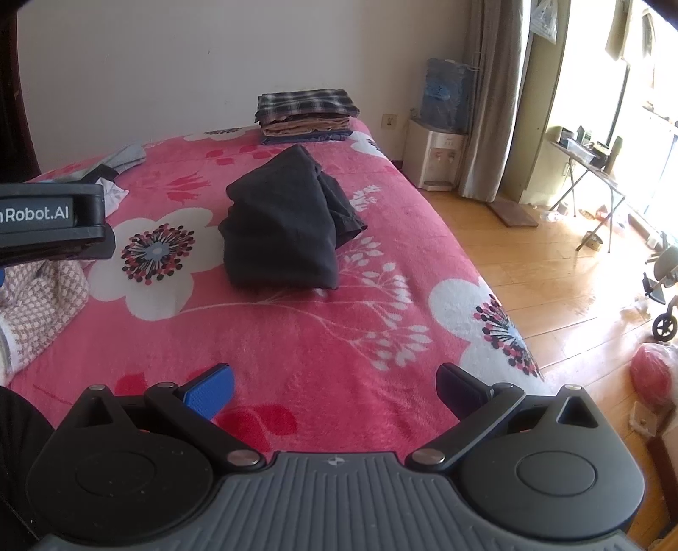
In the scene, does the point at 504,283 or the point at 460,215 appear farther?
the point at 460,215

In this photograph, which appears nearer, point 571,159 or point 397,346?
point 397,346

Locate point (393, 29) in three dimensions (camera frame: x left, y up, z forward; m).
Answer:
(-0.277, 1.302, 1.157)

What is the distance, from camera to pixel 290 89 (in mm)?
1336

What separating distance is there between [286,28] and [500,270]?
57.87 inches

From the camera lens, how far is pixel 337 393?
0.285 metres

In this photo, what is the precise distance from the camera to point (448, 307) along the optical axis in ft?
1.189

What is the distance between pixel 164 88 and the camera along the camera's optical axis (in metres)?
1.156

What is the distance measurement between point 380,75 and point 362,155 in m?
1.068

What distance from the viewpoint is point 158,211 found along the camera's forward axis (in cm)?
48.6

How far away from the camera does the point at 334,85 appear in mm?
1356

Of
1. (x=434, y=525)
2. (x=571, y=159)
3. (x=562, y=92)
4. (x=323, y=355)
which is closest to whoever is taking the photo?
(x=434, y=525)

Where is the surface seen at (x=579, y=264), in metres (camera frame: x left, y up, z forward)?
(-1.242, 0.139, 1.268)

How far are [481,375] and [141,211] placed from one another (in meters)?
0.587

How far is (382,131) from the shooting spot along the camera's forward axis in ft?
5.197

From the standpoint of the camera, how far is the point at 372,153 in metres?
0.681

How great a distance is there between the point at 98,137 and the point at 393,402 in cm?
188.0

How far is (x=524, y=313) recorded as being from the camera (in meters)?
1.016

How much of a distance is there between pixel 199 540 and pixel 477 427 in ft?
0.212

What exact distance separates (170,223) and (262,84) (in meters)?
1.228

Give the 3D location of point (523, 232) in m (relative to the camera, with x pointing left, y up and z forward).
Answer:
(-0.951, 0.299, 1.399)

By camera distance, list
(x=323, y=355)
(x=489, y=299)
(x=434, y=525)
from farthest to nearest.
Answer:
1. (x=489, y=299)
2. (x=323, y=355)
3. (x=434, y=525)

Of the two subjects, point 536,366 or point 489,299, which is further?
point 489,299
